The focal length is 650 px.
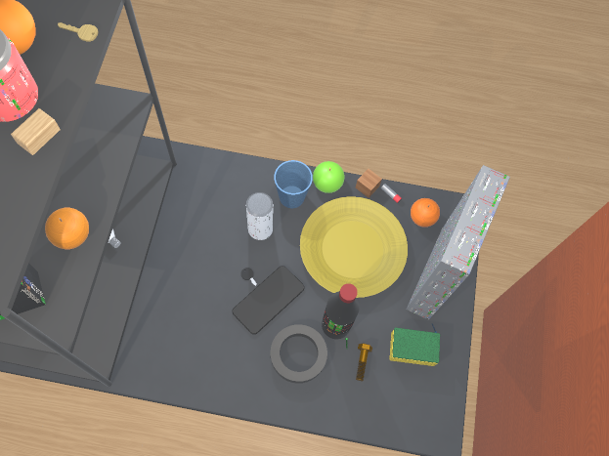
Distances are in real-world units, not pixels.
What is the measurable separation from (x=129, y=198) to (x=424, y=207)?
631 mm

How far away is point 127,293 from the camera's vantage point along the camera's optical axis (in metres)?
1.323

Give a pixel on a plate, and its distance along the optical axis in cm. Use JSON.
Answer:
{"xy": [354, 246], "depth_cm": 139.5}

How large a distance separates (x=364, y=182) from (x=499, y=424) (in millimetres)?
876

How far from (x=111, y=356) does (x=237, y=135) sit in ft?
4.277

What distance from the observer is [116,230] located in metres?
1.373

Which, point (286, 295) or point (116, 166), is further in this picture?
point (286, 295)

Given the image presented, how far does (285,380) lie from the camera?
1.285 m

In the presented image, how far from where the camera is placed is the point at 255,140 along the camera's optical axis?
95.26 inches

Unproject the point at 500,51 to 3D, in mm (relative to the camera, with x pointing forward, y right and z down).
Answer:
(2625, 781, -703)

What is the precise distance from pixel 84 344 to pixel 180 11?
1745 millimetres

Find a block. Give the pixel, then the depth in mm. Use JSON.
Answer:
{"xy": [35, 131], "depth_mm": 833}

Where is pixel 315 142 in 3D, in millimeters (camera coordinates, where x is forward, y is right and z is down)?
(2428, 40, -319)

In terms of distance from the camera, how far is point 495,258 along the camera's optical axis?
89.98 inches

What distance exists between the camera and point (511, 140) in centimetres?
247.1

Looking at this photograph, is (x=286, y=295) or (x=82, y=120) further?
(x=286, y=295)

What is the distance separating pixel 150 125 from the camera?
2.422 meters

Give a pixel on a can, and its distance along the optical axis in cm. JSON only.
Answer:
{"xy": [259, 216], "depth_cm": 127.3}

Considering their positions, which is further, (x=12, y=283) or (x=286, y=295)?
(x=286, y=295)

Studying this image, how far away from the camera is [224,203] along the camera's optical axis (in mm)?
1423
